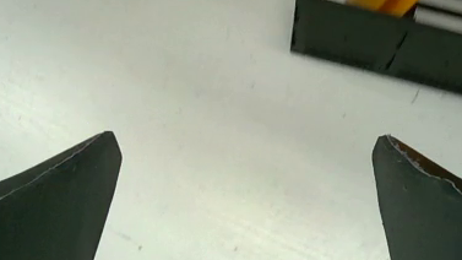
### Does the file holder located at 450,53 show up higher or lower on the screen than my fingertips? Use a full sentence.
The file holder located at 450,53 is higher in the picture.

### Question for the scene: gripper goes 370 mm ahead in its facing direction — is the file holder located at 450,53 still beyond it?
no

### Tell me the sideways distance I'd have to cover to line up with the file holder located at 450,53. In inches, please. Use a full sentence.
Seen from the wrist camera, the file holder located at 450,53 is offset from the fingertips by 5.6 in to the right.

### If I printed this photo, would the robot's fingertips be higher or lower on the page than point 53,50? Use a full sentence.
In the photo, the robot's fingertips appear lower than point 53,50.

